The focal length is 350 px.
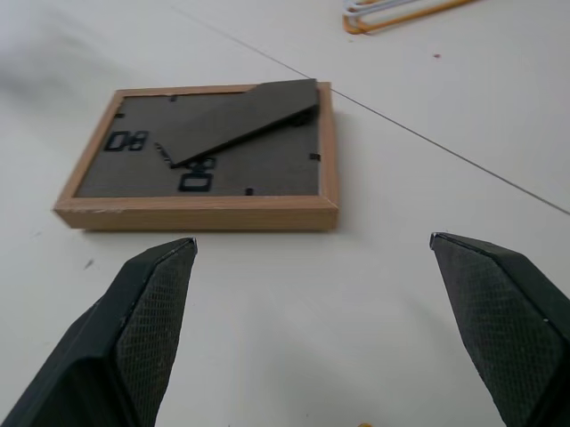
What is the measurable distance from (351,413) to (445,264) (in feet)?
0.260

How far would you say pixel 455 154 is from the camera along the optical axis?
0.732 feet

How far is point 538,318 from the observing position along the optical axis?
61 millimetres

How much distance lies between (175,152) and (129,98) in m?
0.083

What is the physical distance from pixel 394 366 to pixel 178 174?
15.3 cm

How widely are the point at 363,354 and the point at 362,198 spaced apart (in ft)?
0.301

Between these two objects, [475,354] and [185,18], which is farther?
[185,18]

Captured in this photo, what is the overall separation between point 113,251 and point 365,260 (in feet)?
0.477

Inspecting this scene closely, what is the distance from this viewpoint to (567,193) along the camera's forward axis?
19.7 cm

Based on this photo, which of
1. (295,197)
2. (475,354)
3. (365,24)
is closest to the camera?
(475,354)

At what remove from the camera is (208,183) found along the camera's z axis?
202 mm

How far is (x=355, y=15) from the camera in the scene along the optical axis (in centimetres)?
31.4

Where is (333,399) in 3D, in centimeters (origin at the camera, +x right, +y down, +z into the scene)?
(2.1, 7.6, 14.1)

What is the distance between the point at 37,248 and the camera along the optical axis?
0.214 m

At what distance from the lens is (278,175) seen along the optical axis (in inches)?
7.91

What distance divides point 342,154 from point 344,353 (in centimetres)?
12.9

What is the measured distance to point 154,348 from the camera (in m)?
0.071

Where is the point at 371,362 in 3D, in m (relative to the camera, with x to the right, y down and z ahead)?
(0.039, 0.063, 0.148)

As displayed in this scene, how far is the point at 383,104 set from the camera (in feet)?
0.841

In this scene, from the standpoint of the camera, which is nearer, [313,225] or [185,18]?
[313,225]

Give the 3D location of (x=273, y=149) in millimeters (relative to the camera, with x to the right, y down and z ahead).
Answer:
(-4, -39, 214)

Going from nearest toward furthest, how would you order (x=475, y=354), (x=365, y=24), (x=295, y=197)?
(x=475, y=354)
(x=295, y=197)
(x=365, y=24)

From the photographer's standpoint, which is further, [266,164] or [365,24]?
[365,24]
